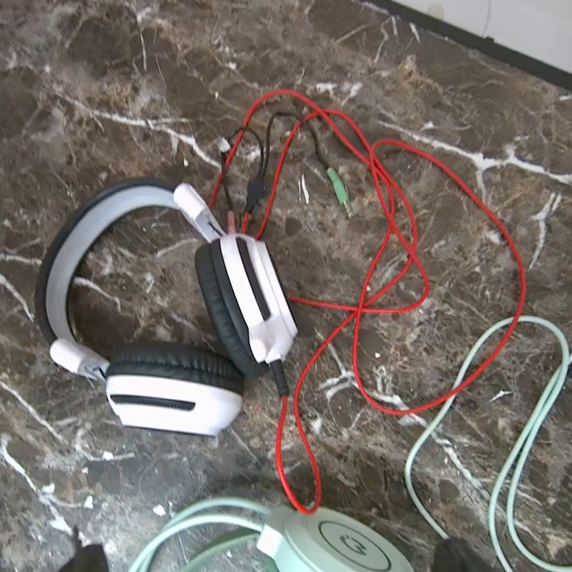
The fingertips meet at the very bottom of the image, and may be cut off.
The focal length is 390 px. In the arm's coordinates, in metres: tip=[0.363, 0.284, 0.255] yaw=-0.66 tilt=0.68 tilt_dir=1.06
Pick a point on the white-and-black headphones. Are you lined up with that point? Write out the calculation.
White-and-black headphones: at (174, 387)
Spot straight below the gripper: (301, 464)
Offset right in the image ≈ -0.077 m
Offset up in the image ≈ 0.052 m
Image right, in the arm's axes = (cos(yaw), sin(yaw)) = (cos(-0.66), sin(-0.66)) = (0.790, -0.613)
Image up, in the arm's axes = (-sin(yaw), cos(yaw)) = (0.613, 0.790)
Move = offset right × image right + offset up × image up = -0.077 × (0.790, -0.613) + 0.052 × (0.613, 0.790) = (-0.029, 0.088) m
Goal = tip + move = (0.363, 0.284) + (-0.029, 0.088) = (0.334, 0.372) m
Length of the move = √((-0.029)² + 0.088²) = 0.093 m
Lined up (within 0.02 m)? 0.093 ≥ 0.02, so no
